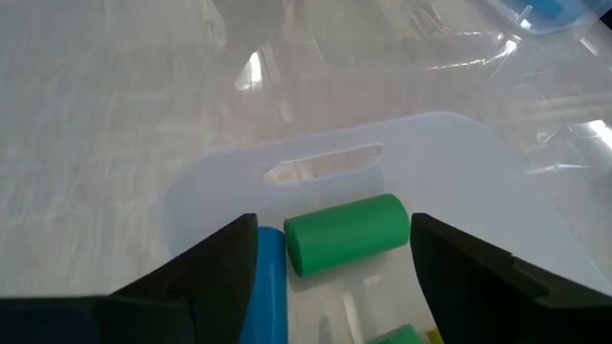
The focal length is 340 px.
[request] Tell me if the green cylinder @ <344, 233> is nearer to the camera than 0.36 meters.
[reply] Yes
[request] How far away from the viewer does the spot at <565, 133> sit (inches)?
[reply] Estimated at 11.1 inches.
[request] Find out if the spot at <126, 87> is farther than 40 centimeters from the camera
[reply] No
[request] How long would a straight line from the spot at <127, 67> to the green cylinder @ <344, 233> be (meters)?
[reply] approx 0.204 meters
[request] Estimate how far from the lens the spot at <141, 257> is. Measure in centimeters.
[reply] Somewhere near 18.0 centimeters.
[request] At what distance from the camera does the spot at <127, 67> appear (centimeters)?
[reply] Around 25.1 centimeters.
